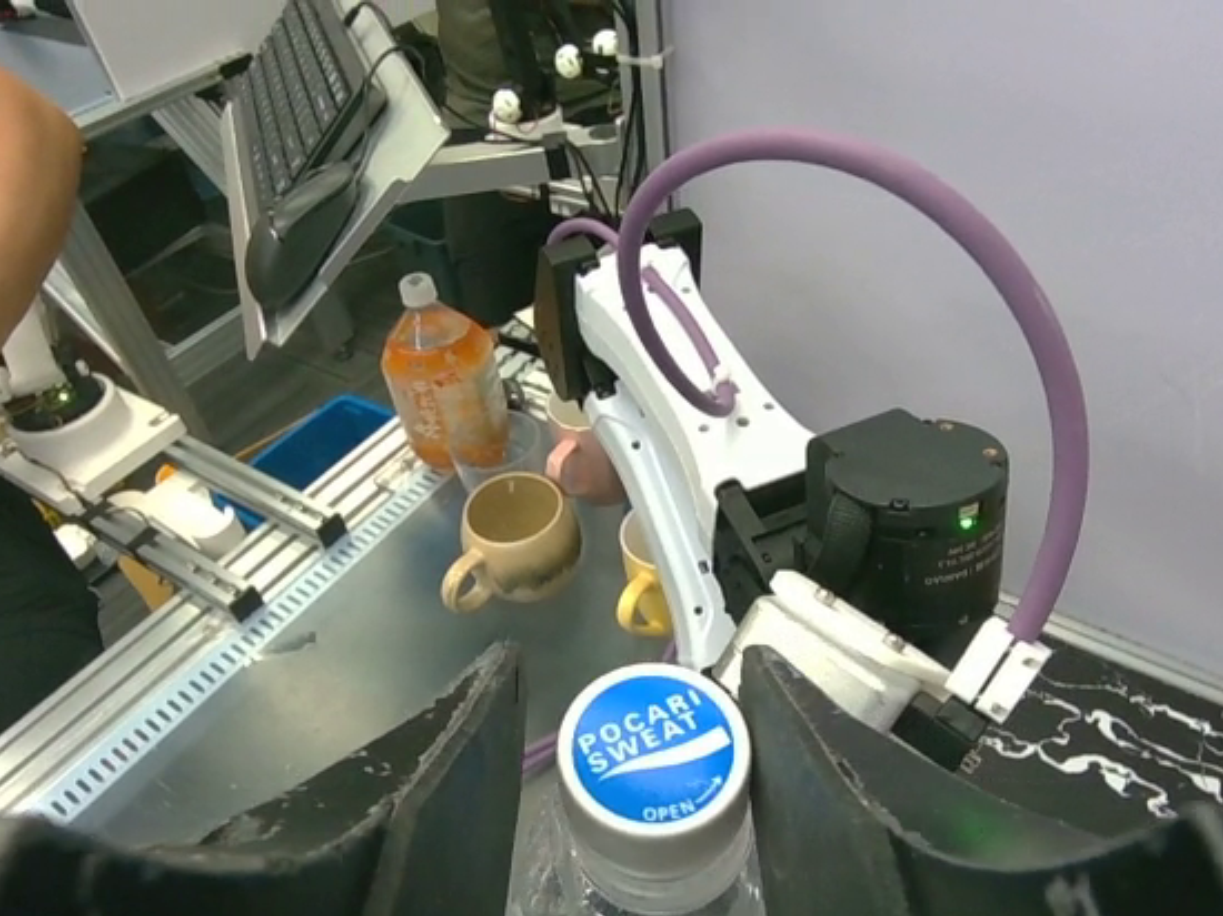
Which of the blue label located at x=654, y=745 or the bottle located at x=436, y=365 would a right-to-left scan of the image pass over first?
the blue label

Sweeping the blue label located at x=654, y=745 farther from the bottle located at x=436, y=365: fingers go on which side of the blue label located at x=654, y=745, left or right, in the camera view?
left

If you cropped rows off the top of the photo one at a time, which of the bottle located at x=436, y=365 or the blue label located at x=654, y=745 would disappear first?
the bottle

